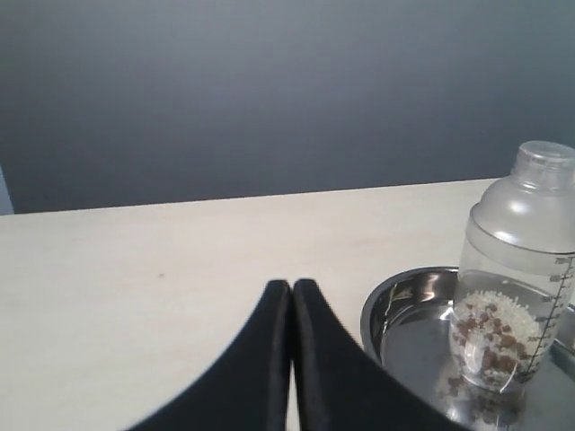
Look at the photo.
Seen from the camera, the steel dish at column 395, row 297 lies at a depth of 47.5 cm.
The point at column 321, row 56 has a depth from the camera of 93.4 cm.
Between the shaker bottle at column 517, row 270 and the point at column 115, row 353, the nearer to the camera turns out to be the shaker bottle at column 517, row 270.
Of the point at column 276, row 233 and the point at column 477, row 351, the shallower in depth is the point at column 477, row 351.
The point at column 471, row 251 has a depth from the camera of 36.3 cm.
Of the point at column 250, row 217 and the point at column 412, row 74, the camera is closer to the point at column 250, row 217.
